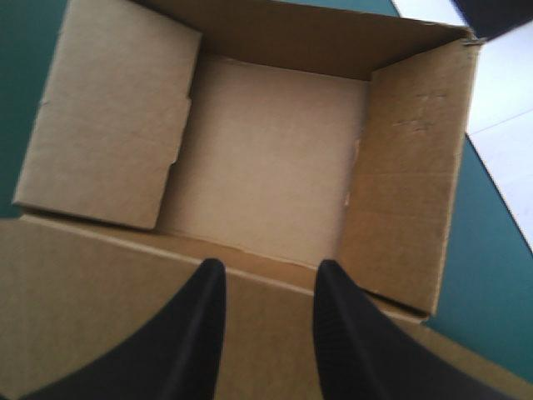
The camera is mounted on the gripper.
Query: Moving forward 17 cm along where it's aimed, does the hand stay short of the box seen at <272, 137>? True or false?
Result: true
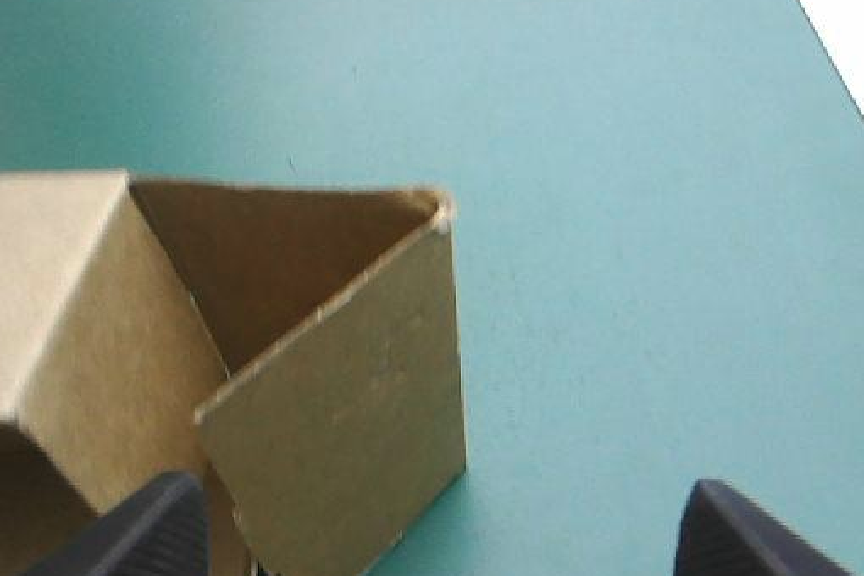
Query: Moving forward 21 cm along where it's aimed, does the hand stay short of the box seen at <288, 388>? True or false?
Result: false
